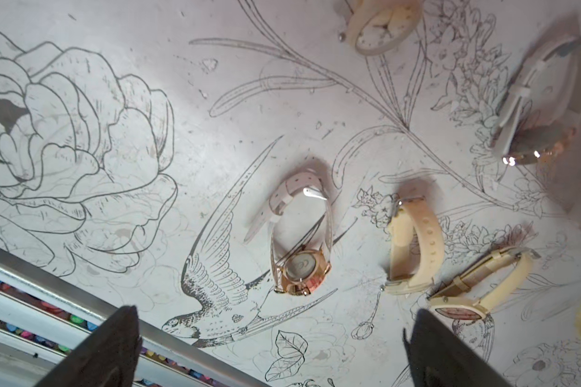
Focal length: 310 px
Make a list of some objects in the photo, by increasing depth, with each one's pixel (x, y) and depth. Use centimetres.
1. wristwatch: [413, 218]; 17.8 cm
2. wristwatch: [304, 269]; 21.5 cm
3. wristwatch: [449, 301]; 23.4 cm

